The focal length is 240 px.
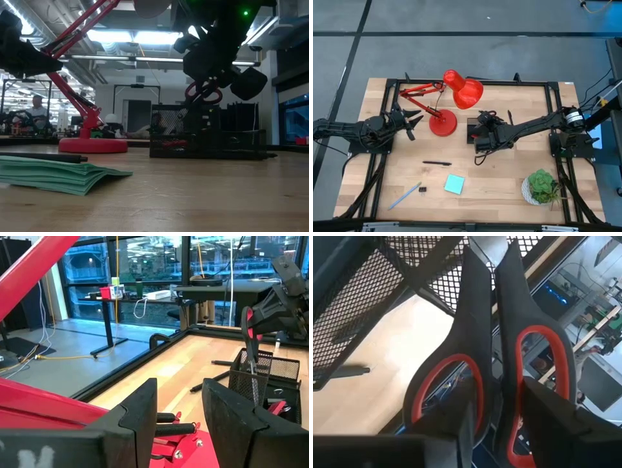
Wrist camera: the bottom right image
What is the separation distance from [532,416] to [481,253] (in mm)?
76

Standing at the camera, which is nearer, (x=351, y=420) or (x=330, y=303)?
(x=330, y=303)

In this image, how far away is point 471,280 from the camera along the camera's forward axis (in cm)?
10.6

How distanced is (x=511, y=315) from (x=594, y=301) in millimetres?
2960

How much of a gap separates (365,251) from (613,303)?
124.11 inches

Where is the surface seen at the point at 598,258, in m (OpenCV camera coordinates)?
(1.724, -1.234, 3.044)

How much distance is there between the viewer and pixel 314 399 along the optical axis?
0.246 m

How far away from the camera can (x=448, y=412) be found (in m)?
0.069

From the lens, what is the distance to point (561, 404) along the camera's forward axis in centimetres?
7.2

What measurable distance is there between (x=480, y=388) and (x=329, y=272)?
5.34 inches

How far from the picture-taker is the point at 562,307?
2546 mm

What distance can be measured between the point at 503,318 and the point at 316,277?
133mm

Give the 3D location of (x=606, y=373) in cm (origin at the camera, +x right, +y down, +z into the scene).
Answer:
(183.7, 27.8, 306.9)

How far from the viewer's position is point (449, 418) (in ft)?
0.218

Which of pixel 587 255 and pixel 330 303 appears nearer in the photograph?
pixel 330 303

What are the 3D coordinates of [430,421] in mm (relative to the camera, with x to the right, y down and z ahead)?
(-10, 19, 64)

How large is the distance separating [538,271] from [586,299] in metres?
2.559

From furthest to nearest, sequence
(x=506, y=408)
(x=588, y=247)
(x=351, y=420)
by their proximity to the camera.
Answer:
1. (x=588, y=247)
2. (x=351, y=420)
3. (x=506, y=408)

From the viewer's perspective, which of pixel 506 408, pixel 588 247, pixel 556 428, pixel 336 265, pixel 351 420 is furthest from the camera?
pixel 588 247

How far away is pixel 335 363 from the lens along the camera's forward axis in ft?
0.527

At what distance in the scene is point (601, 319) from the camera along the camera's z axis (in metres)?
2.592

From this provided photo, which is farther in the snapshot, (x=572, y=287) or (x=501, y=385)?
(x=572, y=287)

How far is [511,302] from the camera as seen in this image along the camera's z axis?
0.103 meters
